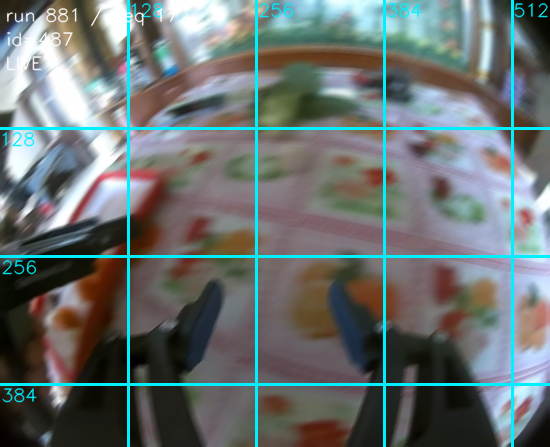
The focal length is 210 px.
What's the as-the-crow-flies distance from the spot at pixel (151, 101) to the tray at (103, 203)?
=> Approx. 1296 millimeters.
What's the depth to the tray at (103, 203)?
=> Approx. 280 millimeters.
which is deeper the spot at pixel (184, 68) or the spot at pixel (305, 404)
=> The spot at pixel (184, 68).
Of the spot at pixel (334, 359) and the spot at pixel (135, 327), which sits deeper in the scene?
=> The spot at pixel (135, 327).
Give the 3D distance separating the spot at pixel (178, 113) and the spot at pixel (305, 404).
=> Approx. 539 millimeters.
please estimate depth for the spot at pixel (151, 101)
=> Approx. 1093 millimeters.
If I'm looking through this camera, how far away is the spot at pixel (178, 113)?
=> Approx. 396 millimeters.
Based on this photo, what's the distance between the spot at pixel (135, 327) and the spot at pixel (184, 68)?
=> Approx. 1533 millimeters.
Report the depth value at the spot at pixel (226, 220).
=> Approx. 209 millimeters.
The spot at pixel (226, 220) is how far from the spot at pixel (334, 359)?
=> Approx. 160 millimeters.
